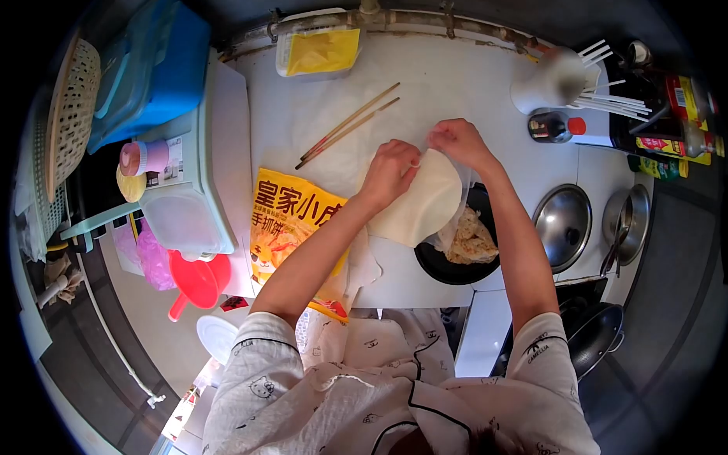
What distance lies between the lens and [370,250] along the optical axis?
1.582ft

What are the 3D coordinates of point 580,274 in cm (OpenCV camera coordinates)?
(63.0, 13.7, 47.0)

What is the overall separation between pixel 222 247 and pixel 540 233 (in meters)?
0.652

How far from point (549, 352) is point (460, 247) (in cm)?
29.7

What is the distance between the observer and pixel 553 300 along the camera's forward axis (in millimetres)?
218

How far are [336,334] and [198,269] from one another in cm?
39.8

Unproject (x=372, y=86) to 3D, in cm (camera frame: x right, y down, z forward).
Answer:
(1.2, -26.2, 38.7)

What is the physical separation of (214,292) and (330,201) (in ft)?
1.262

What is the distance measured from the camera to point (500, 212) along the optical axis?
27.6 centimetres

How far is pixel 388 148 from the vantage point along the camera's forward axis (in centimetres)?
34.5

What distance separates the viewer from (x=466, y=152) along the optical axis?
1.001 feet

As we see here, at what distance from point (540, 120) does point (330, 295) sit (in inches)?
21.41

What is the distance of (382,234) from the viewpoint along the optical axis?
468 mm

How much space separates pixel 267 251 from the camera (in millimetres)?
432

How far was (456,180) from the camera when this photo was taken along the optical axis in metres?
0.395

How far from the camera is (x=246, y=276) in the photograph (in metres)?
0.544

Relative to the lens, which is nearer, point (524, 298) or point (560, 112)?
point (524, 298)

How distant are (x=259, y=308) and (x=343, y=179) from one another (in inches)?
10.97

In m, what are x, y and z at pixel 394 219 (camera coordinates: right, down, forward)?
(0.059, -0.015, 0.451)
